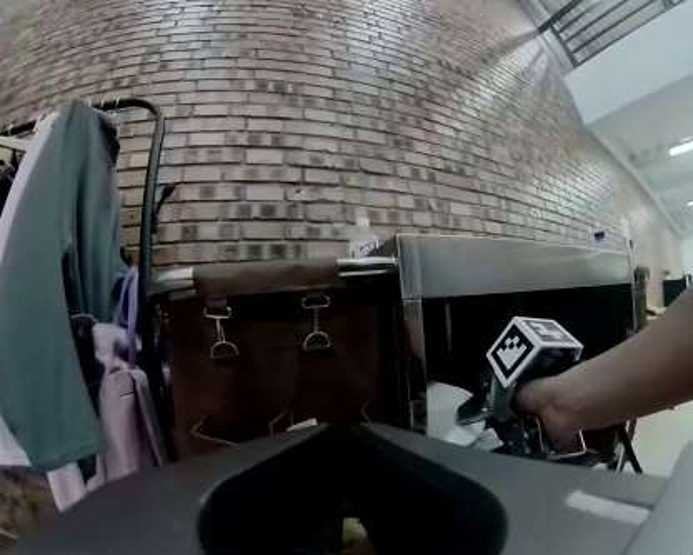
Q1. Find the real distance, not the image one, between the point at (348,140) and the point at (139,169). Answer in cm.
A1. 67.5

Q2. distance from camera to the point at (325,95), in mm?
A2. 822

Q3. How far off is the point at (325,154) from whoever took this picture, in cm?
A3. 78.9

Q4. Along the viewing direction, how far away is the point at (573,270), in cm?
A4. 37.1

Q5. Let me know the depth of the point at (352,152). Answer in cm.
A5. 82.0

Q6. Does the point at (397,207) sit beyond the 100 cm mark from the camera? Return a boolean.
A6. false

